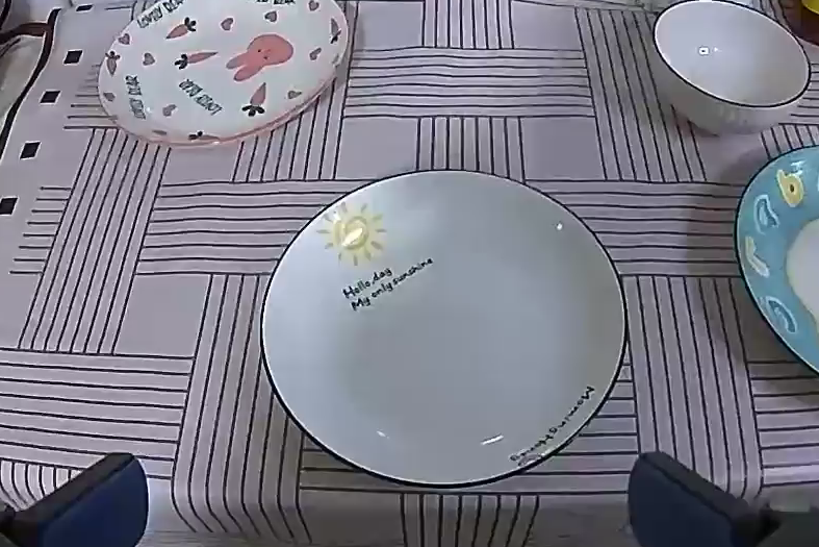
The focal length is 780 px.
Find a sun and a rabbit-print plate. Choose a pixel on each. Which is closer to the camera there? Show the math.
Sun: at (355, 234), depth ≈ 45.8 cm
Rabbit-print plate: at (224, 57), depth ≈ 58.6 cm
Depths: 45.8 < 58.6
Closer: sun
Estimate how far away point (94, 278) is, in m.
0.486
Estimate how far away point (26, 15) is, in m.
0.664
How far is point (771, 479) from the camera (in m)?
0.371
